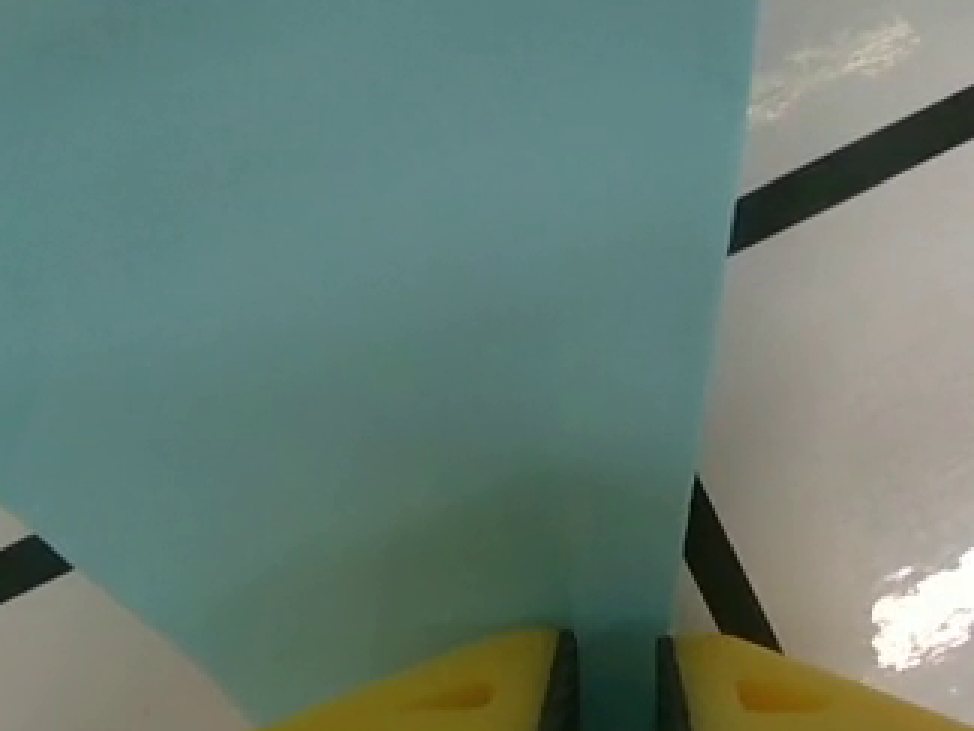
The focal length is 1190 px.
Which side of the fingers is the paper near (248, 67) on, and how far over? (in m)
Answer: Maybe 0.029 m left.
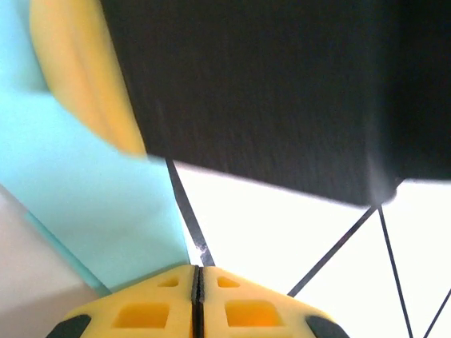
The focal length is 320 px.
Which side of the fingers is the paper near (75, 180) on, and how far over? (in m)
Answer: Maybe 0.030 m left.
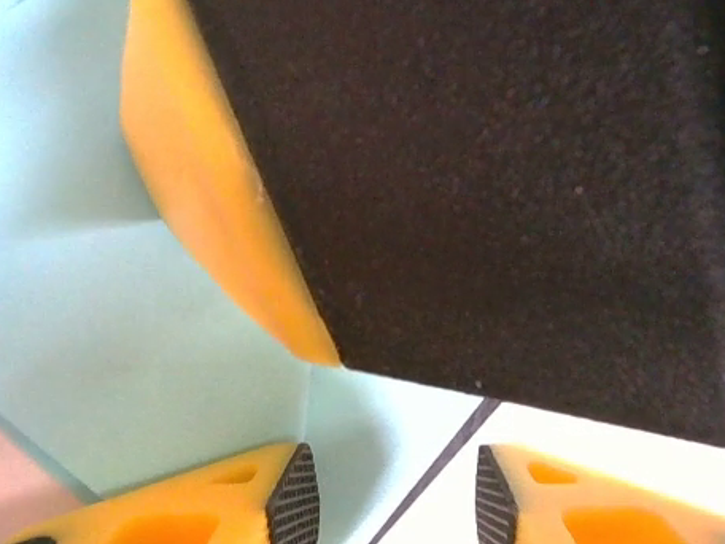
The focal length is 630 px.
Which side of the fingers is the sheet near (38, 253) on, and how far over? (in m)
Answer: Maybe 0.043 m left.
